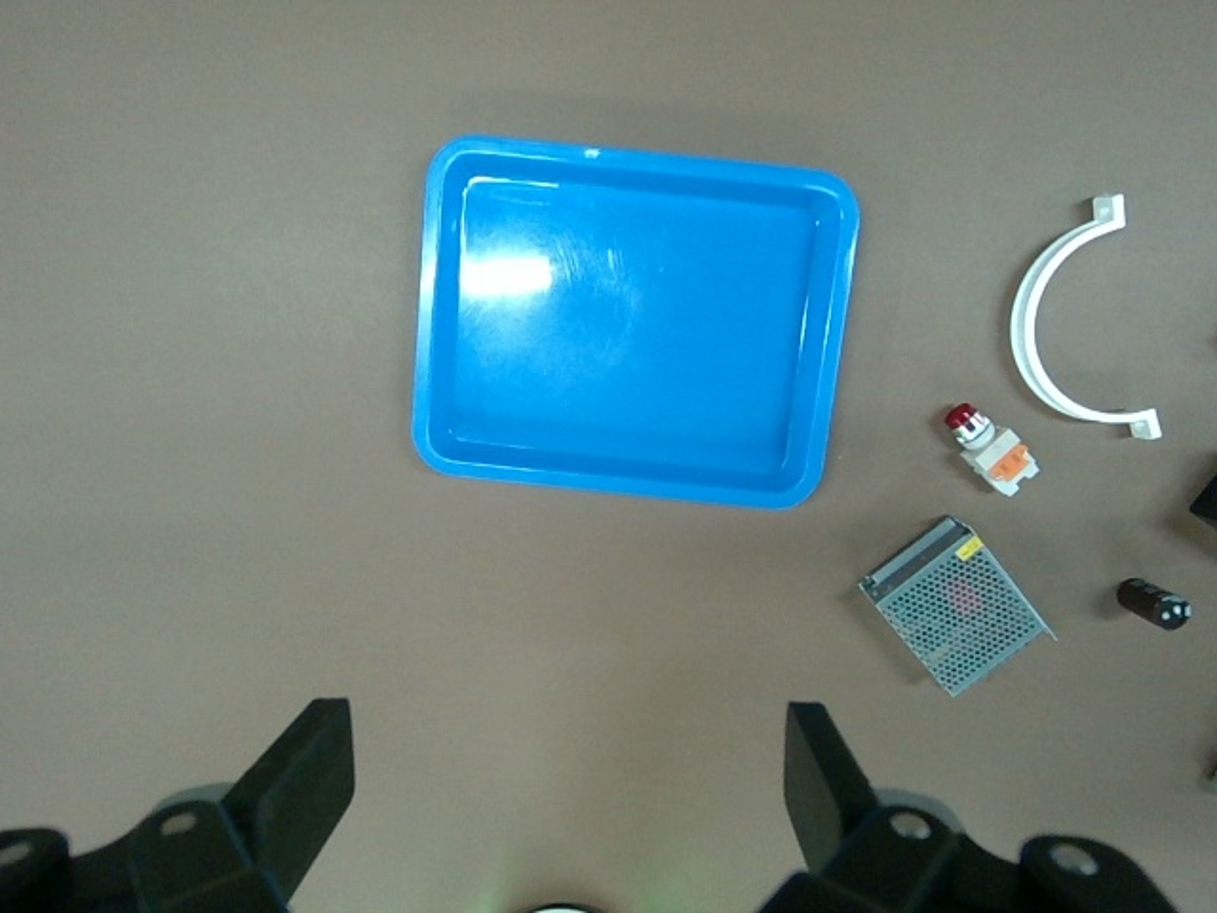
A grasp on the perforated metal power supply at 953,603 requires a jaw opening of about 9.6 cm.
